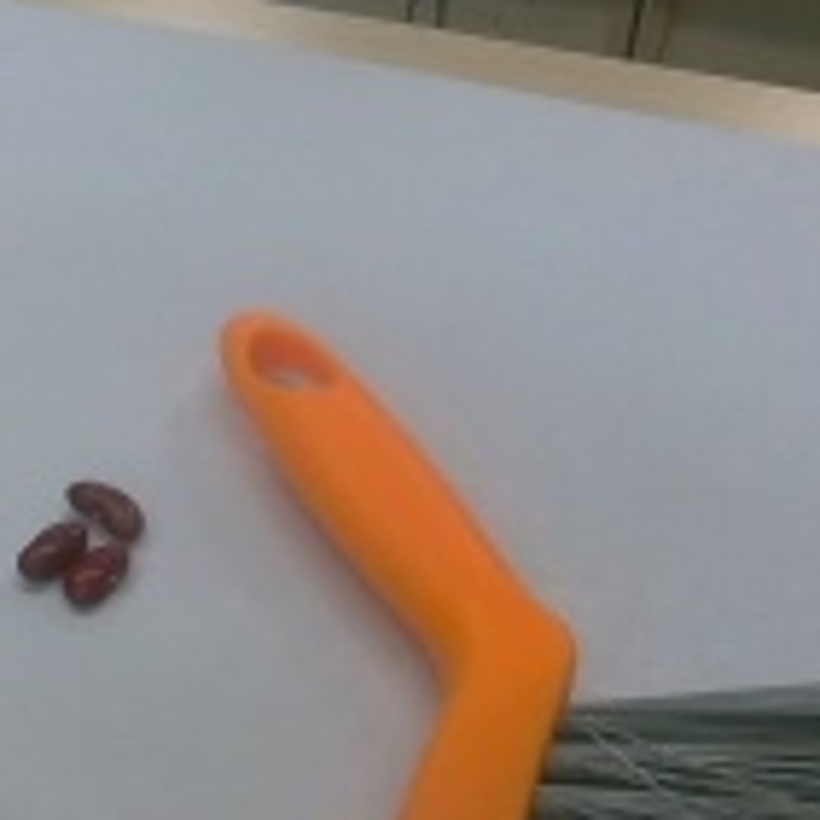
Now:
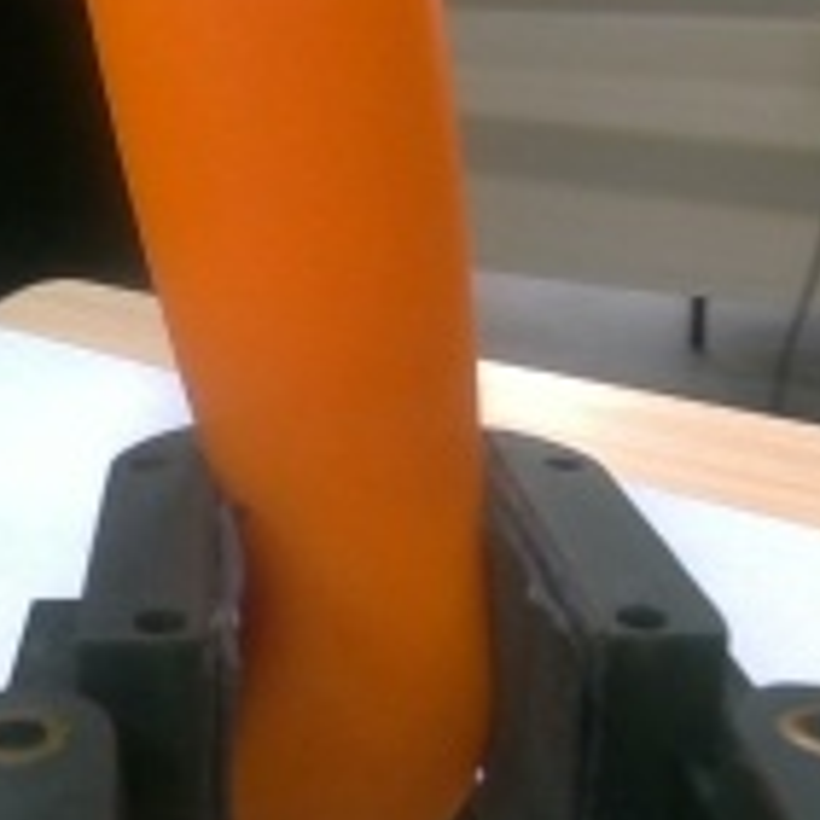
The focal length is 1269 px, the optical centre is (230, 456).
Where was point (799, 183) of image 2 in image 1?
out of view
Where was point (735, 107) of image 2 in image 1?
out of view
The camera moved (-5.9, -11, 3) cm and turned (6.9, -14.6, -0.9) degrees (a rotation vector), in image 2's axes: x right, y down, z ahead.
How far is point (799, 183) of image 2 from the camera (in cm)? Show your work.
Same point in image 1: out of view, so can't triangulate
Depth: about 134.5 cm
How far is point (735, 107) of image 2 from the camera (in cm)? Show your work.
Same point in image 1: out of view, so can't triangulate
Depth: about 134.2 cm
